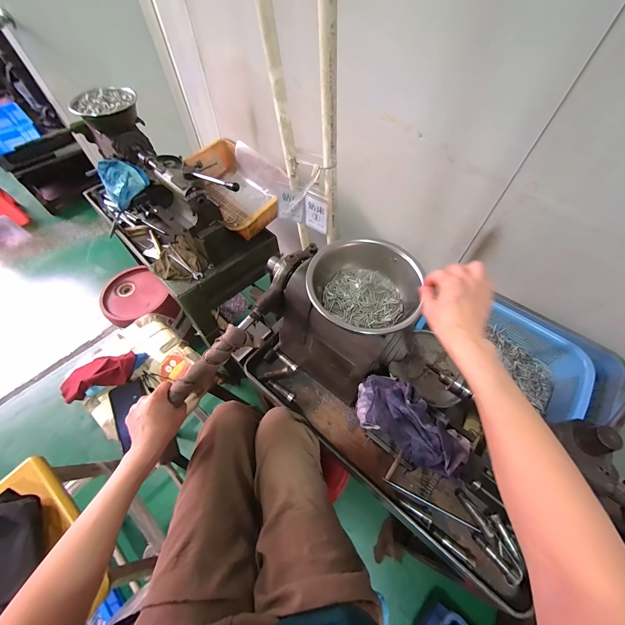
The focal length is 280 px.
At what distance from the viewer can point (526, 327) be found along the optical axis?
0.646 meters

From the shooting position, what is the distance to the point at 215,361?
48.5cm

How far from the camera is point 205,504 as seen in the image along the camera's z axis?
0.423 metres

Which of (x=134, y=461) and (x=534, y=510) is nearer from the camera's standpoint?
(x=534, y=510)

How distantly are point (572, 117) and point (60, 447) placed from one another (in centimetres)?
196.2

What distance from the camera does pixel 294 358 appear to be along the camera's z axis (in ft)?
2.297

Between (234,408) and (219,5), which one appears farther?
(219,5)

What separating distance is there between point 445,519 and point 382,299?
45.2cm

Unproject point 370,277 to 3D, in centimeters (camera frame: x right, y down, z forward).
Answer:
(10.5, -6.2, 49.8)

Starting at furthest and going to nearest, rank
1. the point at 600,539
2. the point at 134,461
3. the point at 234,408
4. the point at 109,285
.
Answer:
the point at 109,285, the point at 234,408, the point at 134,461, the point at 600,539

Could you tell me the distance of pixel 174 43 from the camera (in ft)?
3.608

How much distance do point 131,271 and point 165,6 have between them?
101.7 cm

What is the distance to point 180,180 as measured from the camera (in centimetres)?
74.7

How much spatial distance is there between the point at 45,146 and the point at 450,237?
272.3 cm

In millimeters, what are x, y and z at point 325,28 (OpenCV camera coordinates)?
(18, -376, 367)

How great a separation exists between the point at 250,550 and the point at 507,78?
95.2 centimetres

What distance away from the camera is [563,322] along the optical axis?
2.285ft

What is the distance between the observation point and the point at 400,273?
0.469 meters

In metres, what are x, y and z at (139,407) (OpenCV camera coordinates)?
(-0.261, 0.144, 0.420)

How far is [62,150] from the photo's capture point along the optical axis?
1890 millimetres

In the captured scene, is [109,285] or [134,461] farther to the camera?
[109,285]

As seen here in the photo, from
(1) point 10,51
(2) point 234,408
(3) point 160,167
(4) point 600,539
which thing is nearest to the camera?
(4) point 600,539

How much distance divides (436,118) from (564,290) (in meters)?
0.507
